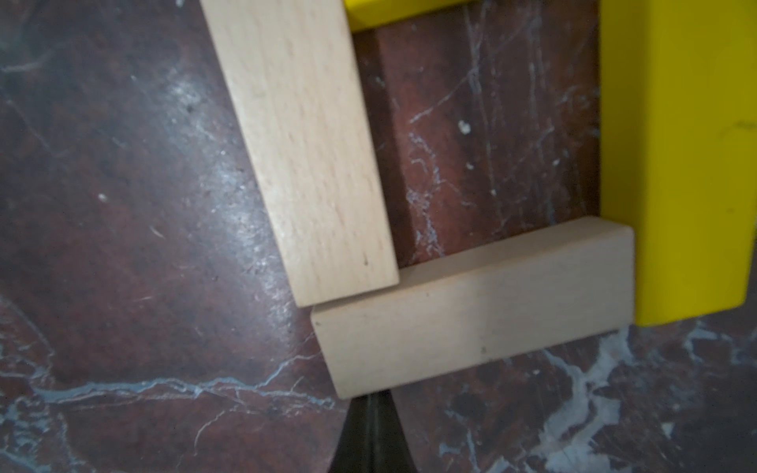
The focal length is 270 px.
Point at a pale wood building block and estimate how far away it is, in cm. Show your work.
Pixel: (540, 289)
Edges: (322, 350), (633, 263)
Apparent size = sqrt((633 - 322)^2 + (350 - 263)^2) = 323 px
Real size ≈ 8.9 cm
Distance from the camera = focal length * real size / apparent size = 270 * 8.9 / 323 = 7.4 cm
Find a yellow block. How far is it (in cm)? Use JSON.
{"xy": [679, 48], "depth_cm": 5.9}
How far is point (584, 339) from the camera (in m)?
0.095
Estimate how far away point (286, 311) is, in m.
0.090
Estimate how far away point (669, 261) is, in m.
0.071
